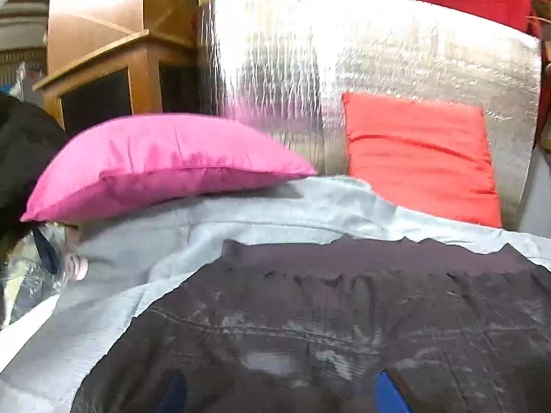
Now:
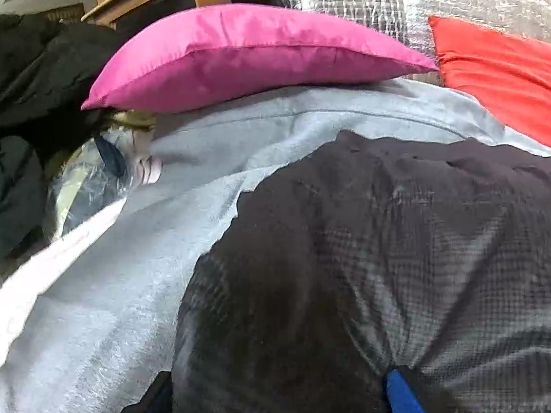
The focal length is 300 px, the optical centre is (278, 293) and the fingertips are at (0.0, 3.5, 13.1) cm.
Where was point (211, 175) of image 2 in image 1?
[125, 278]
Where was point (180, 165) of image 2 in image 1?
[102, 265]
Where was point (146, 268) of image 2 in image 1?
[72, 367]
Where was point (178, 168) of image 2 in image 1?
[101, 267]
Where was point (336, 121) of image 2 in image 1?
[223, 232]
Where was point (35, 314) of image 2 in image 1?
out of view
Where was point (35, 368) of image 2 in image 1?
out of view
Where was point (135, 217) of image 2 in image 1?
[66, 314]
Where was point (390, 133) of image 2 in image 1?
[269, 239]
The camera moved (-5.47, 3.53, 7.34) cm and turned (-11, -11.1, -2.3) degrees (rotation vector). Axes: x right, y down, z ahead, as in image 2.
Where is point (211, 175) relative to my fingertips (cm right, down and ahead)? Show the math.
In image 1: (125, 278)
Lens distortion: too large to triangulate
Depth ≈ 28.9 cm
Right of the camera ≈ -6.9 cm
Down from the camera ≈ -12.2 cm
Offset = (right, down, depth) − fingertips = (-6.9, -12.2, 28.9) − (0.0, 3.5, 13.1) = (-6.9, -15.7, 15.8) cm
Would the fingertips close on that exact spot? no
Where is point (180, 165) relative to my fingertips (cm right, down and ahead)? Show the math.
In image 1: (102, 265)
Lens distortion: too large to triangulate
Depth ≈ 29.5 cm
Right of the camera ≈ -10.7 cm
Down from the camera ≈ -14.0 cm
Offset = (right, down, depth) − fingertips = (-10.7, -14.0, 29.5) − (0.0, 3.5, 13.1) = (-10.7, -17.5, 16.4) cm
Would the fingertips close on that exact spot? no
